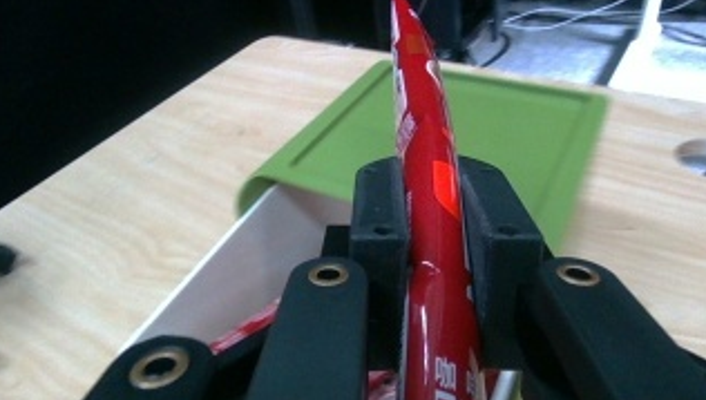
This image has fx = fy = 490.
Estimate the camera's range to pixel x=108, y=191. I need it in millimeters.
464
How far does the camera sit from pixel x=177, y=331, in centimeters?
21.1
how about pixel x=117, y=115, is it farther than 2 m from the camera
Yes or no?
no
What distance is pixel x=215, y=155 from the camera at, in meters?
0.481
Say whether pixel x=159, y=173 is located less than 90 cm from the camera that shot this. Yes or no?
yes
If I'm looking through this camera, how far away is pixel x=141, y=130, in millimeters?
541
